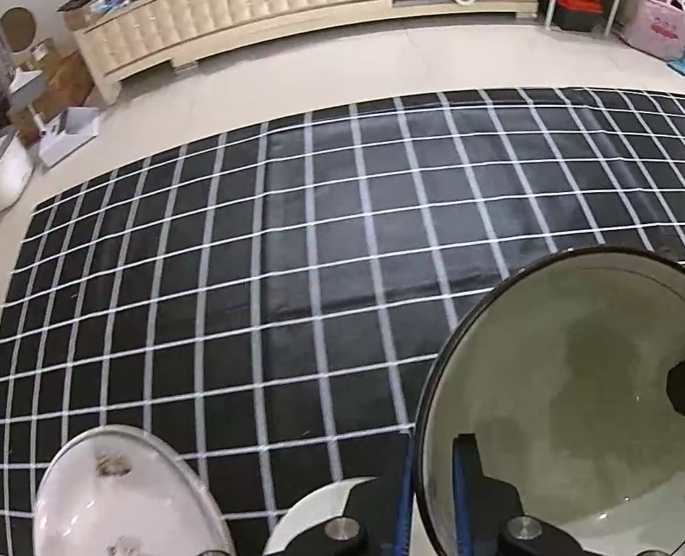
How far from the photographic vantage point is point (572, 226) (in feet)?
1.111

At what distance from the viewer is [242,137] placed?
1.499 feet

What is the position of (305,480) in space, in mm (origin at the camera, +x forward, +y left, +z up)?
(264, 29, -133)

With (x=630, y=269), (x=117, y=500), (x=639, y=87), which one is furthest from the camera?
(x=639, y=87)

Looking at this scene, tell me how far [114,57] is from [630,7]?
1.972 m

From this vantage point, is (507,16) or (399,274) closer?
(399,274)

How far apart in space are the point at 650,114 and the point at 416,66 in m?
0.940

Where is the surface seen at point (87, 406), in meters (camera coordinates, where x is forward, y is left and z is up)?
(0.317, 0.231, -0.100)

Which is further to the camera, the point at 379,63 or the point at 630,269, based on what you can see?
the point at 379,63

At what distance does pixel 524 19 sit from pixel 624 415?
1793 mm

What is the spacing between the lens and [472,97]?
0.447 metres

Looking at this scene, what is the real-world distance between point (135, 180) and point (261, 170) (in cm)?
16.5

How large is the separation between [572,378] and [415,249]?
23.7 cm

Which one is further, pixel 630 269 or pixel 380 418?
pixel 380 418

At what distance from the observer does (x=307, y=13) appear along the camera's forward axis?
1.308m

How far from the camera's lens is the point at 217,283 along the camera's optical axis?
1.173 ft

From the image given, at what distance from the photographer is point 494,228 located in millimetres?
347

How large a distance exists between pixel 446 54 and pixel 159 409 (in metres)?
1.355

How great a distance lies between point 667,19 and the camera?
108.3 cm

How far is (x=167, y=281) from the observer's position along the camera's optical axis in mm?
368

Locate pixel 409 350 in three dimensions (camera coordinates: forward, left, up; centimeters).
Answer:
(30.1, -4.8, -5.2)

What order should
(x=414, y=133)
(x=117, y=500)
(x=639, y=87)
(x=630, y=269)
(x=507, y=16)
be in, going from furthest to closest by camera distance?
1. (x=507, y=16)
2. (x=639, y=87)
3. (x=414, y=133)
4. (x=117, y=500)
5. (x=630, y=269)

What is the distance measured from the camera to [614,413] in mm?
113
